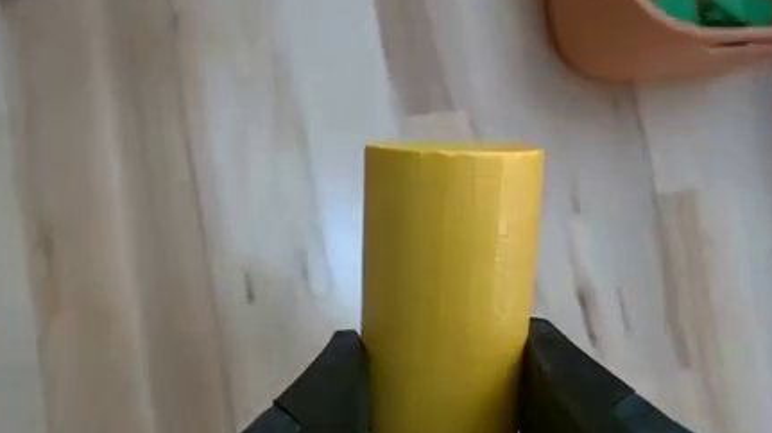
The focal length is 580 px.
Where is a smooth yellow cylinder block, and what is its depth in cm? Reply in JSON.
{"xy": [452, 208], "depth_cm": 8.5}
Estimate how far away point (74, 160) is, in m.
0.261
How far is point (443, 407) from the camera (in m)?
0.091
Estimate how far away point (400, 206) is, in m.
0.088
